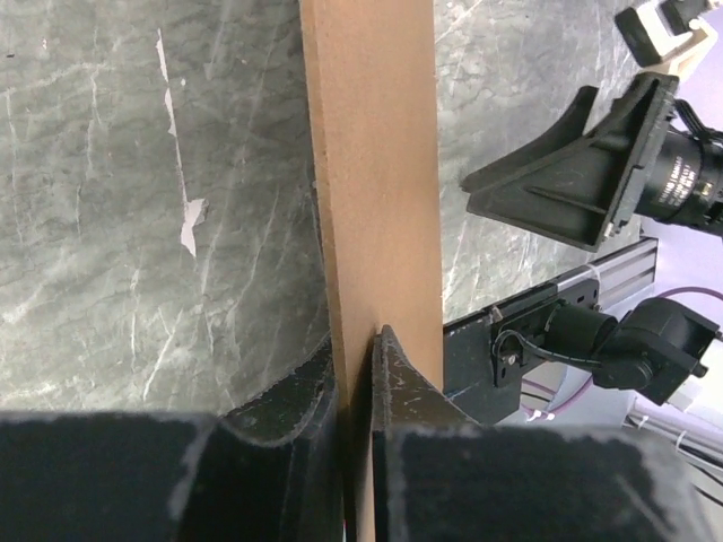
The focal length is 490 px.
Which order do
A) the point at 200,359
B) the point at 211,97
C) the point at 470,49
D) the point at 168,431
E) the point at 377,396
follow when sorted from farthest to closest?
the point at 470,49 > the point at 200,359 > the point at 211,97 > the point at 377,396 > the point at 168,431

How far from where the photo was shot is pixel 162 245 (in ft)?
0.859

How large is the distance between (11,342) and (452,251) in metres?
0.302

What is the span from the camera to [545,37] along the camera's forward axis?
1.424ft

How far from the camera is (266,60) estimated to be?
0.910ft

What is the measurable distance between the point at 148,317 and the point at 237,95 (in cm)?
13.0

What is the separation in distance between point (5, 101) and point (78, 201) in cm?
4.8

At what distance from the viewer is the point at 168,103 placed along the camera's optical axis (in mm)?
250

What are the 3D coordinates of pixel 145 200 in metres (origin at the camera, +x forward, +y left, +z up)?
(0.252, 0.109, 0.036)

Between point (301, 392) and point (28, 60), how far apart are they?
0.692 feet

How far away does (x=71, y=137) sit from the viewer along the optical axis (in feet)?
0.748

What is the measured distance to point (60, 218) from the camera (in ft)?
0.758

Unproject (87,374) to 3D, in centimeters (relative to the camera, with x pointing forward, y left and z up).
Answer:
(25.1, 13.8, -5.2)

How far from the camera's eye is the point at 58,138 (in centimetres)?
22.5

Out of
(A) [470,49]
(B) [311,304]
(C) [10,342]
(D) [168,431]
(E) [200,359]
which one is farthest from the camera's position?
(A) [470,49]

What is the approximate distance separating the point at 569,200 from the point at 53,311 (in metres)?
0.278

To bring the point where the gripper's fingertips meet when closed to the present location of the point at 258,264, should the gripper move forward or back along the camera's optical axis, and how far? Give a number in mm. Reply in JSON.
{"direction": "forward", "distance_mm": 149}

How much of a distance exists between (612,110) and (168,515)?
0.303 m

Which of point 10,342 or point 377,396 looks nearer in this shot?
point 377,396

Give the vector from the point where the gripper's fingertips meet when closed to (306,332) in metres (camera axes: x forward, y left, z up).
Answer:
(0.181, 0.038, -0.023)

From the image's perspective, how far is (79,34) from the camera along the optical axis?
0.222 meters

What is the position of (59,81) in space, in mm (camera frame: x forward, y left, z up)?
(221, 133, 84)

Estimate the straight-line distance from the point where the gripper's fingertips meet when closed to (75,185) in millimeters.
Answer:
168

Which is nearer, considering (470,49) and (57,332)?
(57,332)

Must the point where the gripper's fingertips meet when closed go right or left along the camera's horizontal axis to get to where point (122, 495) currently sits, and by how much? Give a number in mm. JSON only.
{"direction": "left", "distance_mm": 17}

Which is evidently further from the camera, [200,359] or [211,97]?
[200,359]

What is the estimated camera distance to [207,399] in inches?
11.63
